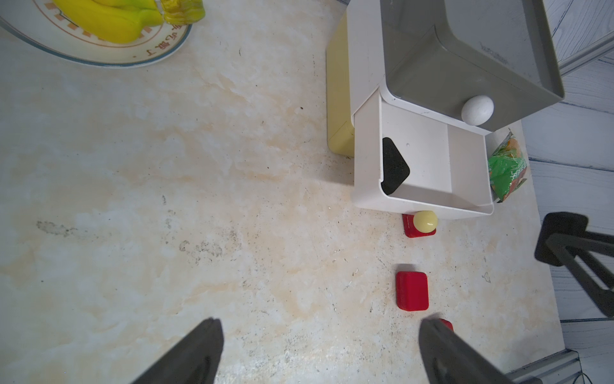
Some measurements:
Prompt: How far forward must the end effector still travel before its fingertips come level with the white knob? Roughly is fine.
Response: 7 in.

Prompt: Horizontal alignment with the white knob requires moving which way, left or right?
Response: Right.

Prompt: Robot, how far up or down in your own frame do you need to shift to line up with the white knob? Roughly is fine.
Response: 3 in up.

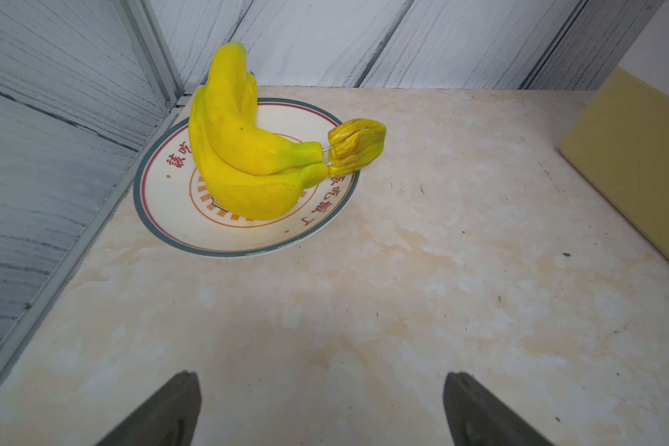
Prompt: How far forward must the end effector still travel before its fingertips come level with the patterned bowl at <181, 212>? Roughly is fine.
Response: 5 in.

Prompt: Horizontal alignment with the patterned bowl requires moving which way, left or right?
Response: Left.

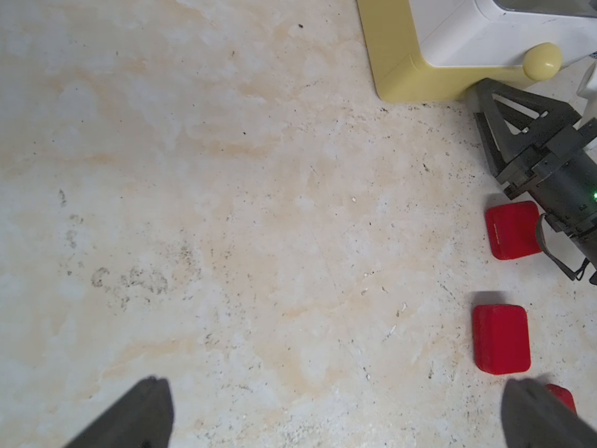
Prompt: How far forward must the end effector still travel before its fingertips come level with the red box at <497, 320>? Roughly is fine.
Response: 7 in.

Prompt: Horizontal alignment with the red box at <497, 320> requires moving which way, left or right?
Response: Right.

